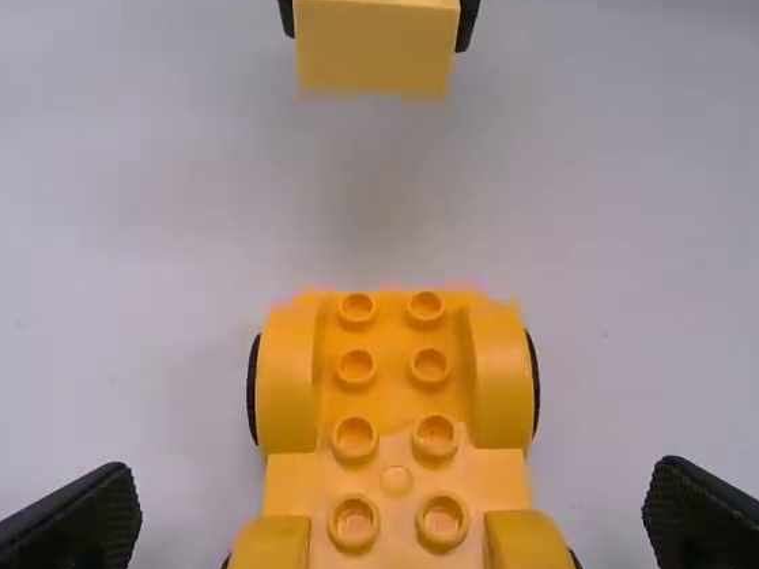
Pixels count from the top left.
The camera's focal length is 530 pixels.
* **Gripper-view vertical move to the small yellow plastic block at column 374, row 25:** up
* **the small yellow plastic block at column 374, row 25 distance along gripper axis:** 0.045 meters
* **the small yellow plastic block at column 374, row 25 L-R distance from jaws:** 0.004 meters to the left
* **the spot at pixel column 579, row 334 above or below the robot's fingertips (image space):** above
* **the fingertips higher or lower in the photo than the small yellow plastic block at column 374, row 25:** lower
